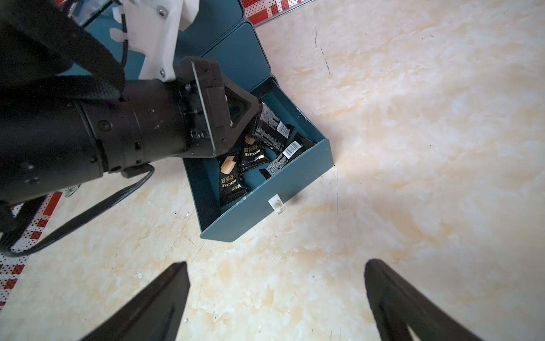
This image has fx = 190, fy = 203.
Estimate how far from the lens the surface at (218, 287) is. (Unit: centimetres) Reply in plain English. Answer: From the lens, the surface at (218, 287) is about 26.3 centimeters away.
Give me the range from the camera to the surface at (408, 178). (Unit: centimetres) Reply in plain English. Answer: Measured from the camera, the surface at (408, 178) is 22.9 centimeters away.
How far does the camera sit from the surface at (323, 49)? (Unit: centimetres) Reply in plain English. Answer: The z-distance from the camera to the surface at (323, 49) is 38.2 centimeters.
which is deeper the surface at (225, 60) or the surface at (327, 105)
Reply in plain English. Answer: Between the surface at (225, 60) and the surface at (327, 105), the greater distance from the camera belongs to the surface at (327, 105).
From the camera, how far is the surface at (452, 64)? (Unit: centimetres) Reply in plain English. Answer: The distance between the camera and the surface at (452, 64) comes out to 26.6 centimeters.
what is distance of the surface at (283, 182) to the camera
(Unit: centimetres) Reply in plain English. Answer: The distance between the camera and the surface at (283, 182) comes out to 23.3 centimeters.
